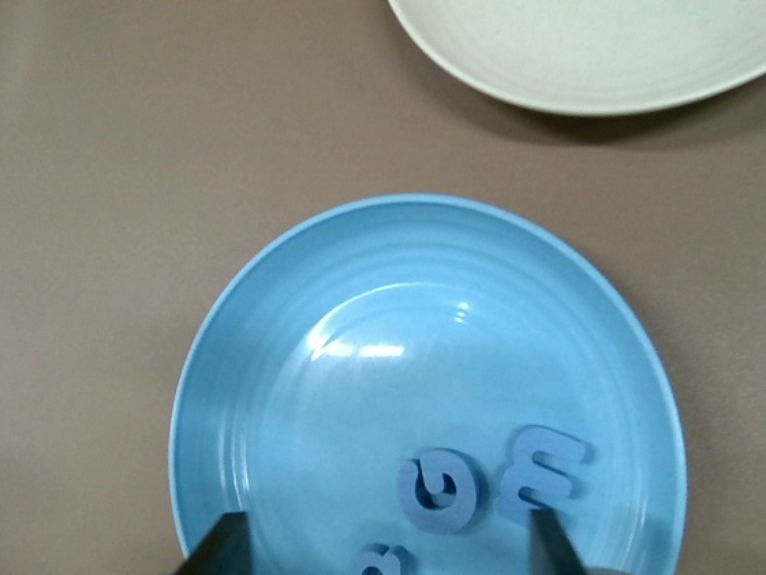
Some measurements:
To touch the blue plate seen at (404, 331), the robot must shift its gripper 0 cm right, 5 cm up and 6 cm forward.
